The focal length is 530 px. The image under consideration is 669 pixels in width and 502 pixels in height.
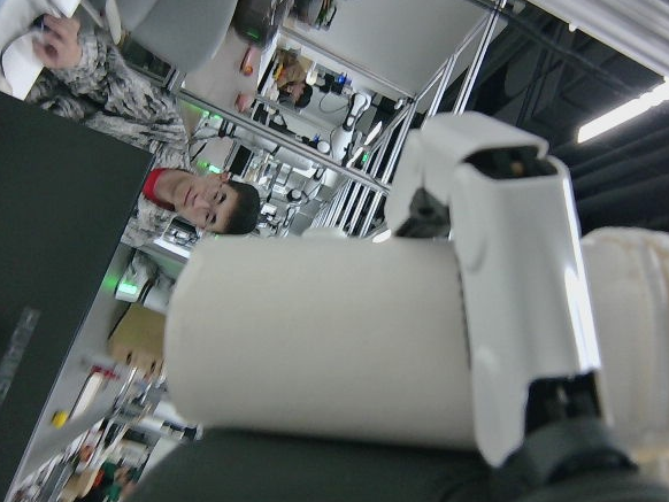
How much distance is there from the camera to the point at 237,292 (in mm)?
117

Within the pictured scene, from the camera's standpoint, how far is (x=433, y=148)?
10.9 cm

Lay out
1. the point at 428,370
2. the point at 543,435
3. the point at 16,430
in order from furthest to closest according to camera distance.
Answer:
the point at 16,430 > the point at 428,370 > the point at 543,435

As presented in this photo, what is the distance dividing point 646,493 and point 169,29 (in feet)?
6.693

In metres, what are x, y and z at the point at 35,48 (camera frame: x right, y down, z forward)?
(-0.579, -0.392, 1.045)

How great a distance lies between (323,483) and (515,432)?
0.127 feet

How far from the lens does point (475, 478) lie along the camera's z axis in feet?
0.342

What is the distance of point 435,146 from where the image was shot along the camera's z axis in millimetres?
109

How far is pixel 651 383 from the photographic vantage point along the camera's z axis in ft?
0.323

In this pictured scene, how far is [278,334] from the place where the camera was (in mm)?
111

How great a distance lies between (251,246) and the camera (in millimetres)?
129

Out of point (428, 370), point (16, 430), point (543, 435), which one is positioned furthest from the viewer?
point (16, 430)

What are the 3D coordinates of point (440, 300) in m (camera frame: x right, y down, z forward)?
(0.022, 0.010, 0.111)

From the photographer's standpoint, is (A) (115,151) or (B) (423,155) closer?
(B) (423,155)

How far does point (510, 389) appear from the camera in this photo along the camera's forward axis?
8.6 centimetres

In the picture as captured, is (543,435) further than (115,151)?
No

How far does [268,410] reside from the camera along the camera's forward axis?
0.371 feet

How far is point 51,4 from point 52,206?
0.660 metres

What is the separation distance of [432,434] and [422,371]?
0.014 m

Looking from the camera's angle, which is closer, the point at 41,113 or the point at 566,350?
the point at 566,350

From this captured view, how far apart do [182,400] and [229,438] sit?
0.044 ft

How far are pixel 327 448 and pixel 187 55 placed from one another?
2012mm

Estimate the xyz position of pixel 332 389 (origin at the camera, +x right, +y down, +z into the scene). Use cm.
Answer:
(0.0, 2.8, 10.9)
